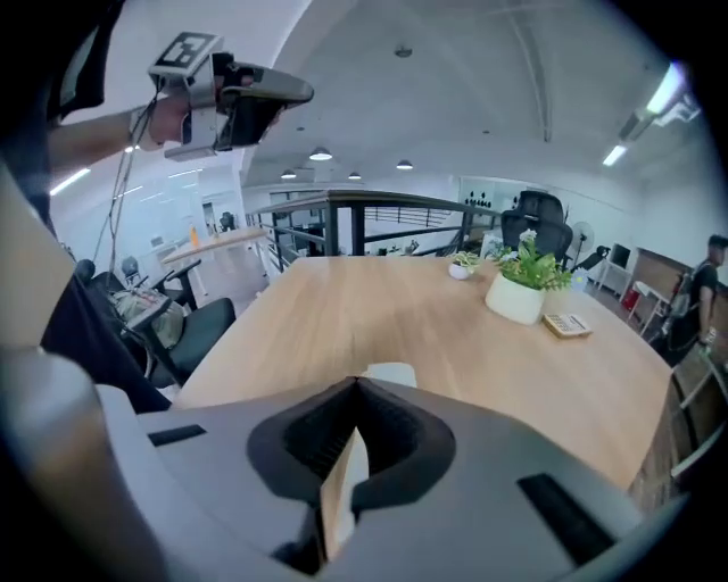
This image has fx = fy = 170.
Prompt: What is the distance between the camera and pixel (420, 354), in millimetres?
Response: 244 millimeters

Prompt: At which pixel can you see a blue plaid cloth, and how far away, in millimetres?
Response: I don't see the blue plaid cloth anywhere in the frame.

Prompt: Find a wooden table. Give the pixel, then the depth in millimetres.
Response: (377, 306), 361 millimeters

